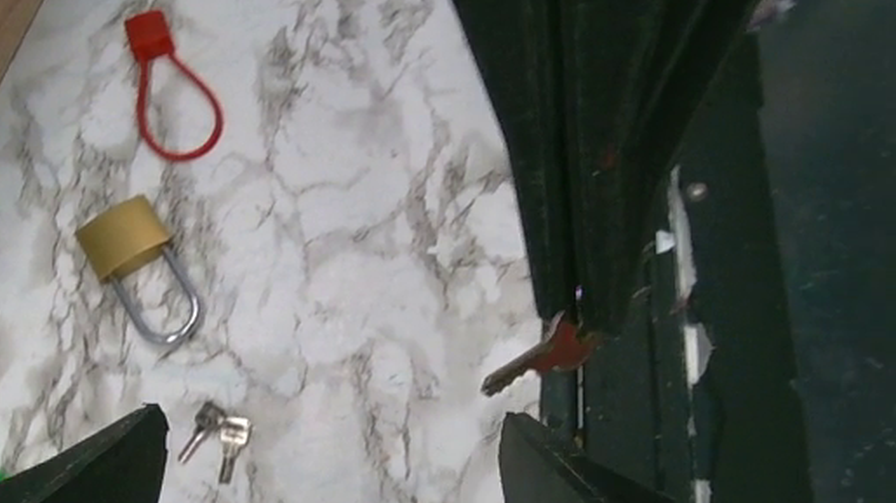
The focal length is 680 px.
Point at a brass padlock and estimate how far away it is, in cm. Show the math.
Position in the image: (126, 237)
Edges: (115, 293), (176, 259)
Span in the image = √((176 − 115)² + (293 − 259)²) = 70 px
Real span ≈ 4.7 cm
Depth = focal length × real span ÷ span in the image = 680 × 4.7 ÷ 70 = 45.7 cm
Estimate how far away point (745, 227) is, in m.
0.44
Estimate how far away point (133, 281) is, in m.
0.47
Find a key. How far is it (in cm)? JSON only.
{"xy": [207, 420], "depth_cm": 43.0}
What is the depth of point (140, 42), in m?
0.53
